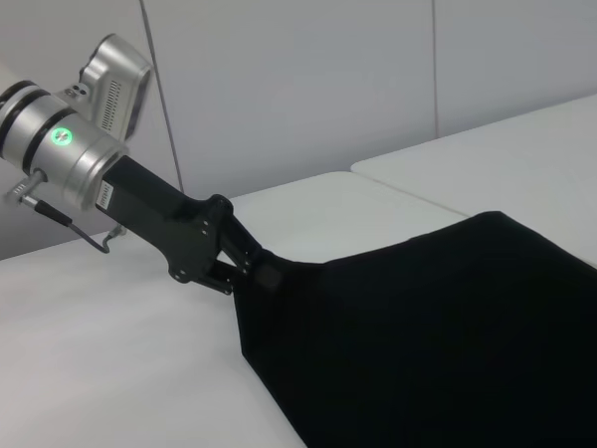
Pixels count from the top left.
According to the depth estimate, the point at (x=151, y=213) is 44.5 cm from the camera.
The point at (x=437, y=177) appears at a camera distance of 72.2 cm.
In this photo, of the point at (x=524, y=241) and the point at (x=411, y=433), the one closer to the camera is the point at (x=411, y=433).
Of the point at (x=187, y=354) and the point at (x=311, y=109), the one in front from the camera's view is the point at (x=187, y=354).
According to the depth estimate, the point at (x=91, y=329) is 48.7 cm from the camera.
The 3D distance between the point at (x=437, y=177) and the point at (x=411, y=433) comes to 44.7 cm.
